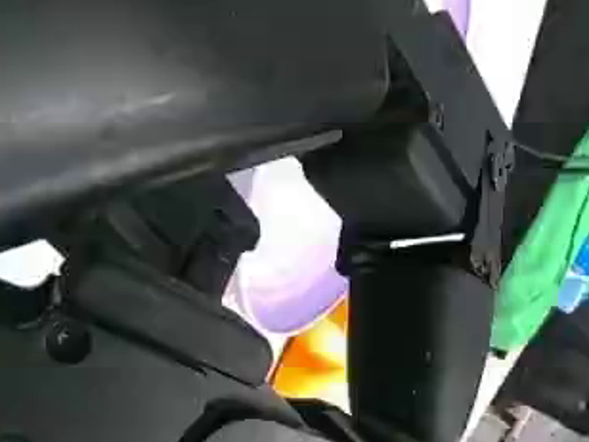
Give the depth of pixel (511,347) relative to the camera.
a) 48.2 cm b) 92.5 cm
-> b) 92.5 cm
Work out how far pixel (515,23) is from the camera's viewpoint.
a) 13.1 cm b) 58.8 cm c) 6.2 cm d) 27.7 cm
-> b) 58.8 cm
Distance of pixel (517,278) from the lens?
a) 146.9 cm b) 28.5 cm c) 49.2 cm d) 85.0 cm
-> d) 85.0 cm
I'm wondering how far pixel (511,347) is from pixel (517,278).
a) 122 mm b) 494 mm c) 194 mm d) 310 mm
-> a) 122 mm
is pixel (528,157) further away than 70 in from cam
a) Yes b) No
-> b) No
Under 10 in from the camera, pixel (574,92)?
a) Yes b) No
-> b) No
